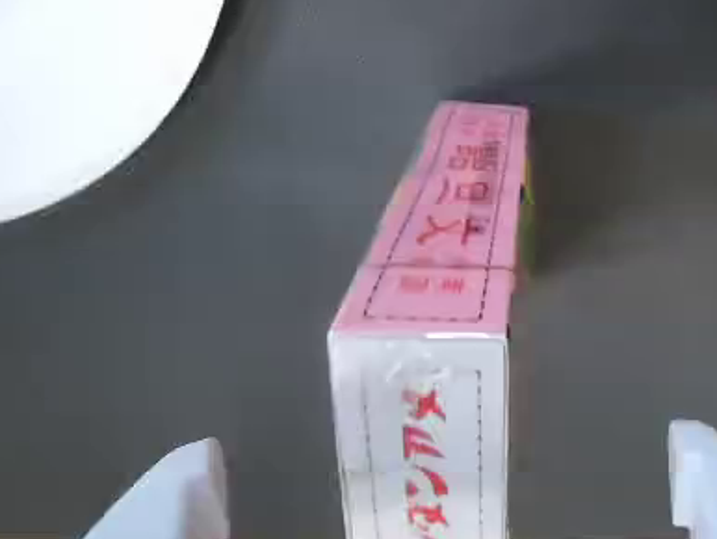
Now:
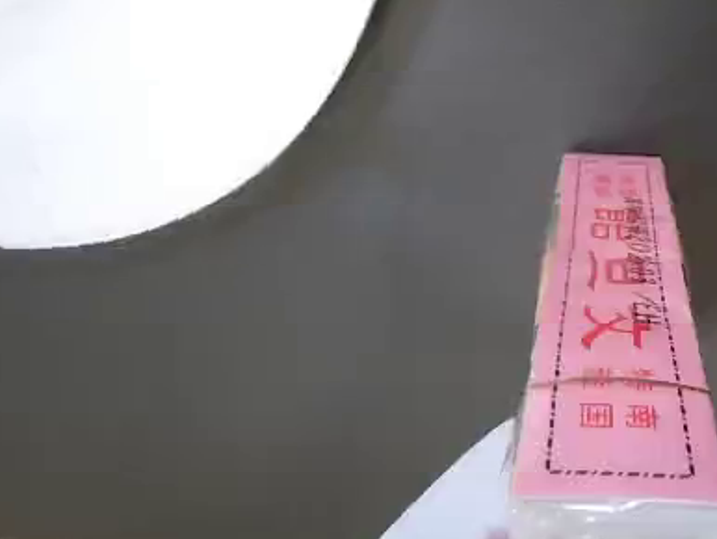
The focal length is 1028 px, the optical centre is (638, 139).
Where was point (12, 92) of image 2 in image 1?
out of view
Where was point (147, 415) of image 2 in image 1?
[61, 408]
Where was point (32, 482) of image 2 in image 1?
out of view
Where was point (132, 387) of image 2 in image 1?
[46, 381]
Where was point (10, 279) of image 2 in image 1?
out of view
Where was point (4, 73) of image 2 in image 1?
out of view
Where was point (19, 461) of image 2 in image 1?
out of view
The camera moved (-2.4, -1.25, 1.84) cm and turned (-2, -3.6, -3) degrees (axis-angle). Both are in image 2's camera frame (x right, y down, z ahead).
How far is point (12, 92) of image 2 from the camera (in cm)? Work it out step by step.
Match in image 1: out of view, so can't triangulate
Depth by eye ≈ 17.5 cm
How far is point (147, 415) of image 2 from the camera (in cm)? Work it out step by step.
Match in image 1: (61, 408)
Lens distortion: too large to triangulate
Depth by eye ≈ 22.8 cm
